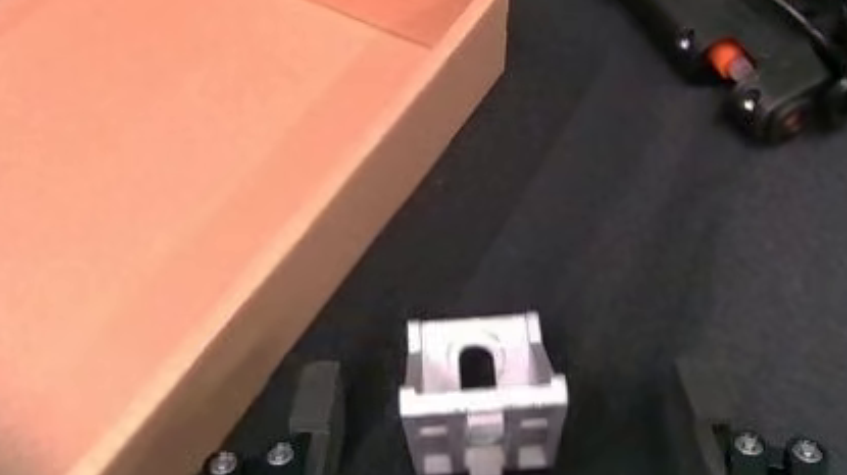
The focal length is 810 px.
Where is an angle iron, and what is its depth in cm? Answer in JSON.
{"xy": [486, 396], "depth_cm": 16.7}
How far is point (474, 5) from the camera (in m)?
0.251
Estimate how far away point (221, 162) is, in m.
0.258
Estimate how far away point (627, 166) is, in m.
0.257
